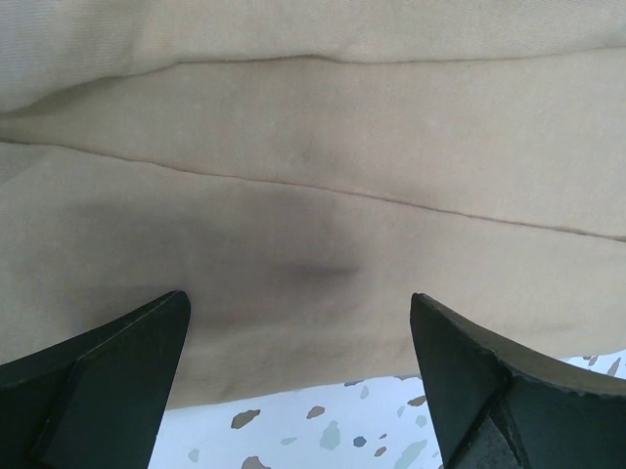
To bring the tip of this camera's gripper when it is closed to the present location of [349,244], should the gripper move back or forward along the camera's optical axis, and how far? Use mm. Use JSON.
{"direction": "forward", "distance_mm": 24}

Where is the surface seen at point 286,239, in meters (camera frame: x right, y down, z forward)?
(-0.014, 0.001, 0.160)

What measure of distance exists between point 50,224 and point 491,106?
0.604 feet

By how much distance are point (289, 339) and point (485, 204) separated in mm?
118

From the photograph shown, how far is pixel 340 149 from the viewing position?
15.5 centimetres

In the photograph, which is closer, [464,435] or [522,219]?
[464,435]

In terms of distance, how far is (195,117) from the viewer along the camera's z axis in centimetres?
13.2

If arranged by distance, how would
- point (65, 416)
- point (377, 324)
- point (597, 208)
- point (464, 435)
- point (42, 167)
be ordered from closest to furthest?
point (65, 416)
point (464, 435)
point (42, 167)
point (377, 324)
point (597, 208)

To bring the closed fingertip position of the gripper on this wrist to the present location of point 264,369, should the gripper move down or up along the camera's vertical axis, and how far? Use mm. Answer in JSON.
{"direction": "down", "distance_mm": 38}

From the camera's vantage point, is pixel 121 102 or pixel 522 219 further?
pixel 522 219

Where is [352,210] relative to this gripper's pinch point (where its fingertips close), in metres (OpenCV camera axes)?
(0.023, -0.036, 0.018)

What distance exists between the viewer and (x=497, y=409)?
78 millimetres

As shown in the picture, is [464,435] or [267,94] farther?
[267,94]

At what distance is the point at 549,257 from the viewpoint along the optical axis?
0.22 m

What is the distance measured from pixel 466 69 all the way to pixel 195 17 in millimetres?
111

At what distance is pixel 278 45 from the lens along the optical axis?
13.2cm

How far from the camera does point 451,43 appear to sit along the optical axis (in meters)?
0.15

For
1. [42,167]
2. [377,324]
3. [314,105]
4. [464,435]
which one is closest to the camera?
[464,435]

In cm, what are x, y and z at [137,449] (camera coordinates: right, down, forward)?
(-5.1, 5.9, 10.5)

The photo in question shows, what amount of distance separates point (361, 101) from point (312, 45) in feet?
0.09

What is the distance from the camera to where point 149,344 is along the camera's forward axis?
0.11m

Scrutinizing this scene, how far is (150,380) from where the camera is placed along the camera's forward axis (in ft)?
0.37

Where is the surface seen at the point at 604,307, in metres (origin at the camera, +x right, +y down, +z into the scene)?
(0.193, 0.047, 0.255)

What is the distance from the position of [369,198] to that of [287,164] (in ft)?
0.13

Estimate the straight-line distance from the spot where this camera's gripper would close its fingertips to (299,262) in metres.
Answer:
0.02

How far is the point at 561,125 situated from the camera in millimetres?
192

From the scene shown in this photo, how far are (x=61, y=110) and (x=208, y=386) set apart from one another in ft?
0.41
